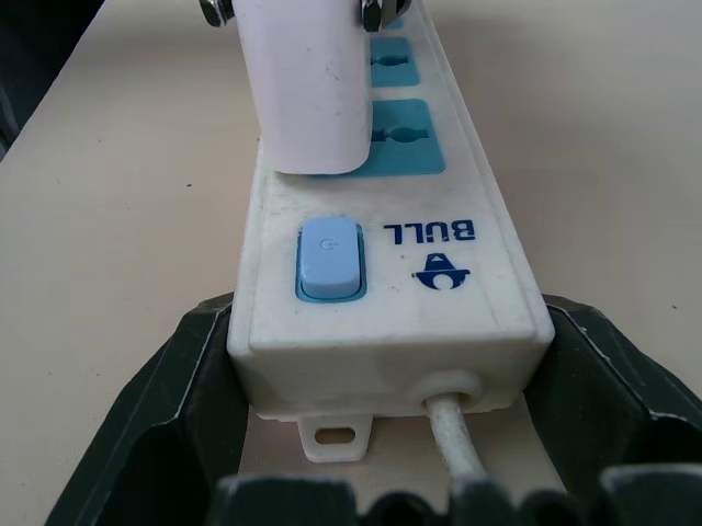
distance camera the power strip at (384, 281)
A rough figure will do. -> 8 cm
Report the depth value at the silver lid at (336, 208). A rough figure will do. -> no silver lid in this image
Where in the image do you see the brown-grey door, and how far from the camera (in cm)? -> no brown-grey door visible
